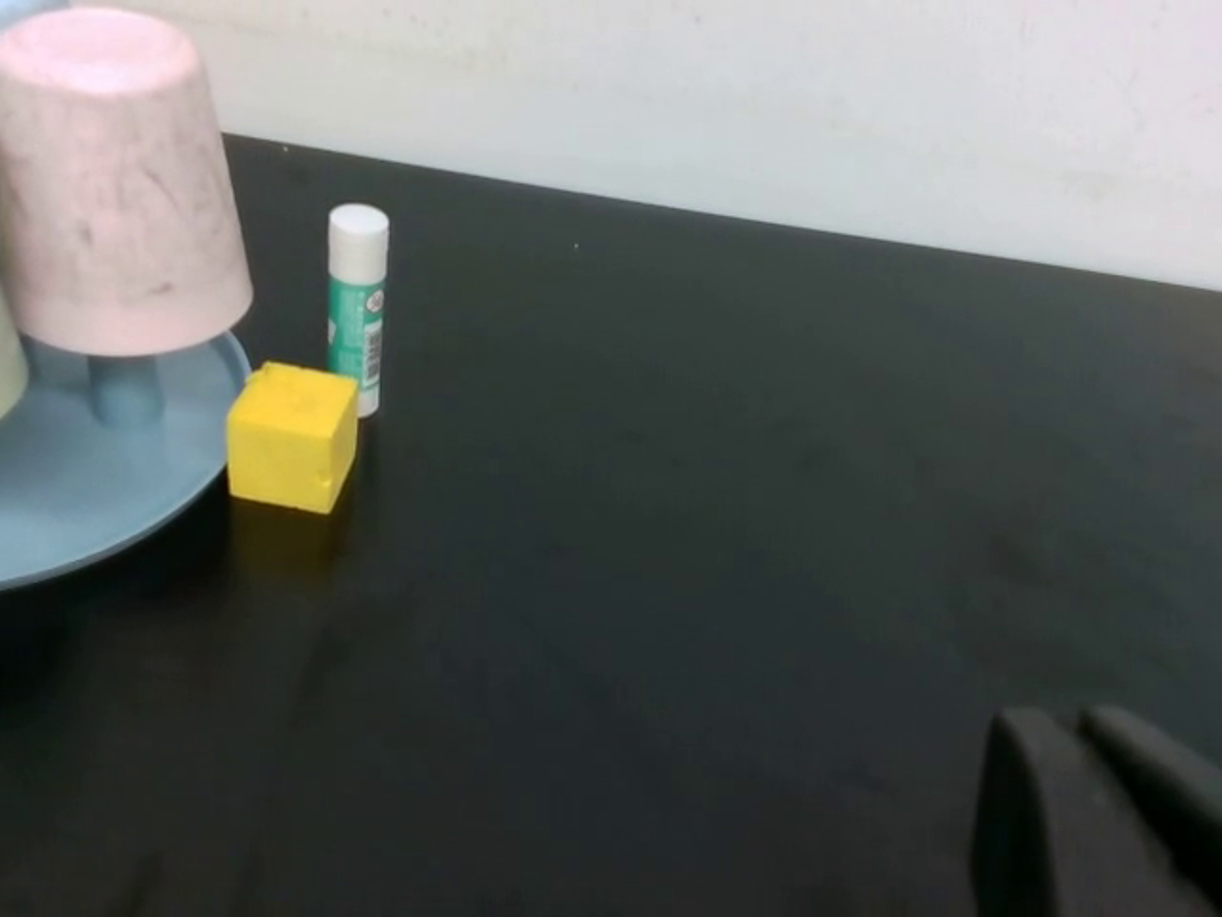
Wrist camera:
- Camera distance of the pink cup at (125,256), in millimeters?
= 314
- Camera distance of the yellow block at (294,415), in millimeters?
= 359
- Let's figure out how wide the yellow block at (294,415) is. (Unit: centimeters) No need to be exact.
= 4
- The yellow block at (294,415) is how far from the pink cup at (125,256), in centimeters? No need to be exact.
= 7
